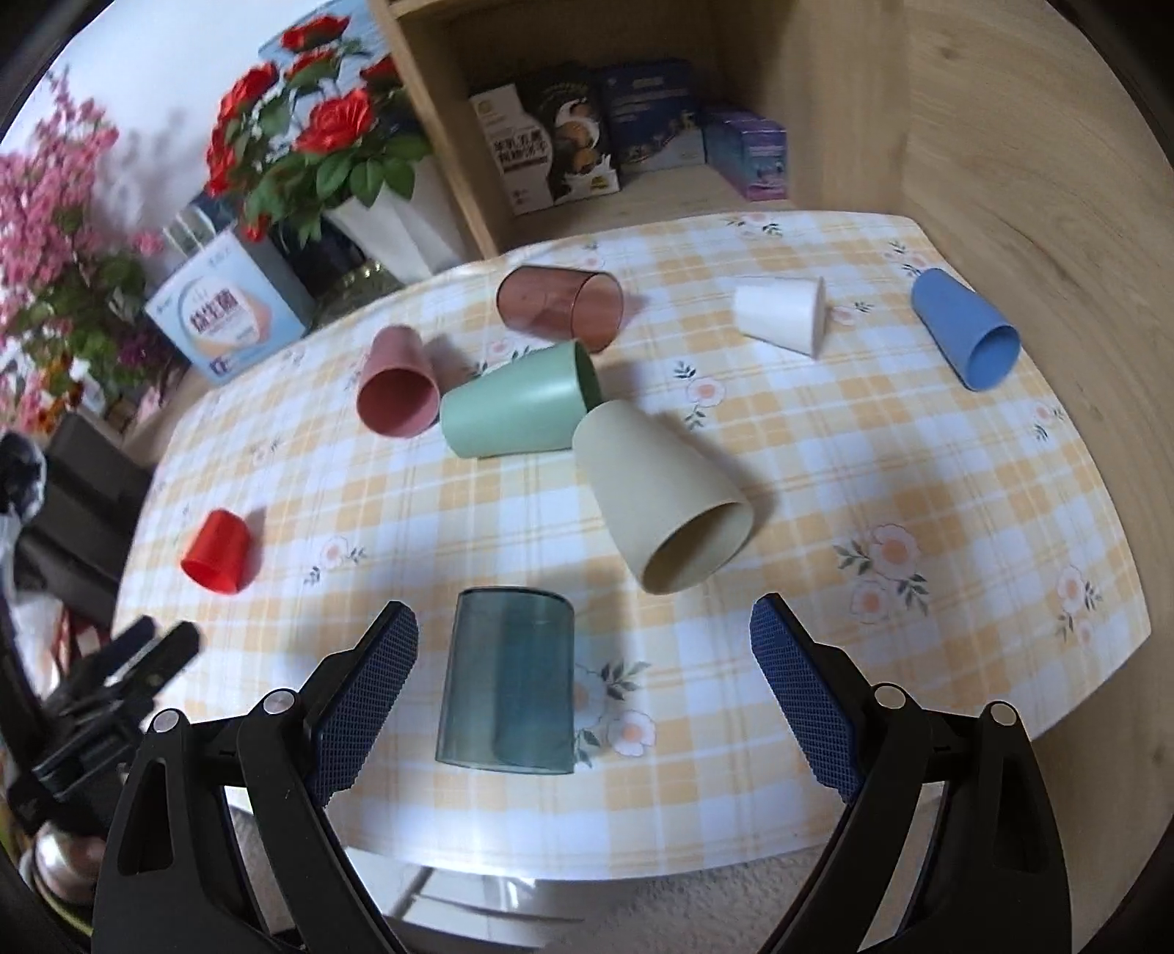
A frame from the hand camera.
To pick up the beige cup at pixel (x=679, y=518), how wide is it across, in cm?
About 6.4cm
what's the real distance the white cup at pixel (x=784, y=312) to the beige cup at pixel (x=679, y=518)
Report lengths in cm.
About 20.1cm
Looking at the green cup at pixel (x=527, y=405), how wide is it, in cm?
About 6.2cm
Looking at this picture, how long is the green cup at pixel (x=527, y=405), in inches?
About 4.7in
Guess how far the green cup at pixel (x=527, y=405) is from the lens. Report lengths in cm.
About 28.7cm
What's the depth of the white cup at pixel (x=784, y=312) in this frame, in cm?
About 29.6cm
